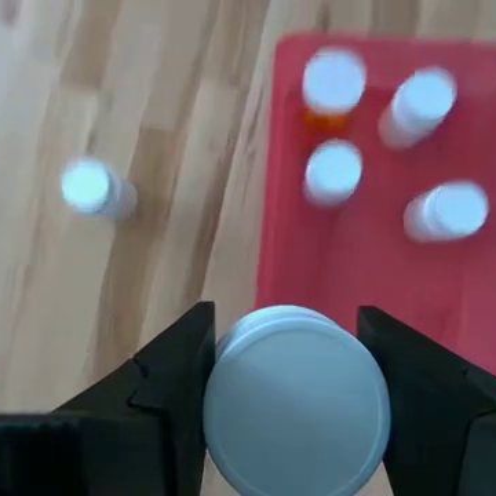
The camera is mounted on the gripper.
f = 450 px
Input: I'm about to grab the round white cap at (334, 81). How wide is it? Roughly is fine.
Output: 5 centimetres
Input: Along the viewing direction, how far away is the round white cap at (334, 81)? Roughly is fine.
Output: 33 centimetres
